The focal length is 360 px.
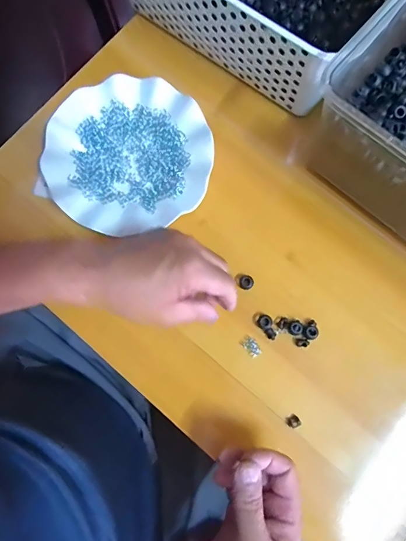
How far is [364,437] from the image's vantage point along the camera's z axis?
40.3 cm

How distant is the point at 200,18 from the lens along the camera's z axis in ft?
1.230

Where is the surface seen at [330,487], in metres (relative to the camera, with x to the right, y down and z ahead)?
(0.139, 0.236, 0.396)

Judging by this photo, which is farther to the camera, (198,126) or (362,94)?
(198,126)

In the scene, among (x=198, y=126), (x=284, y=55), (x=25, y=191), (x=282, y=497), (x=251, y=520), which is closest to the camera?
(x=251, y=520)

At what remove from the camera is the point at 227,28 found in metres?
0.363

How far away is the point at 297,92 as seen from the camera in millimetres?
385

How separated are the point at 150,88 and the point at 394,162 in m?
0.273

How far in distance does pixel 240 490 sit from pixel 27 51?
0.962 metres

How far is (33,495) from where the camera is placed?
0.833 ft

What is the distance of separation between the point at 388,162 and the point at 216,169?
0.224 metres

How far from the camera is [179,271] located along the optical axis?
287 millimetres

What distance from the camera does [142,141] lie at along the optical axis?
0.418 meters

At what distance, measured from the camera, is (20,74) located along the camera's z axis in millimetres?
828

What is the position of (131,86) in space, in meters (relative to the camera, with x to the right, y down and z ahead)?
(-0.082, -0.212, 0.418)

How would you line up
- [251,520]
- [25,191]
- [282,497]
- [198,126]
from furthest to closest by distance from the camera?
[25,191]
[198,126]
[282,497]
[251,520]

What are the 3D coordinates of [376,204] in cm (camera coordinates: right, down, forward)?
(17.6, -6.6, 36.8)

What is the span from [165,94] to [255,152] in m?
0.131

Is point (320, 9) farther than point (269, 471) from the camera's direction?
Yes

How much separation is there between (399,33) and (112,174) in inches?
13.28

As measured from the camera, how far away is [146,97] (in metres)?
0.419

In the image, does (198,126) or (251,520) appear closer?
(251,520)
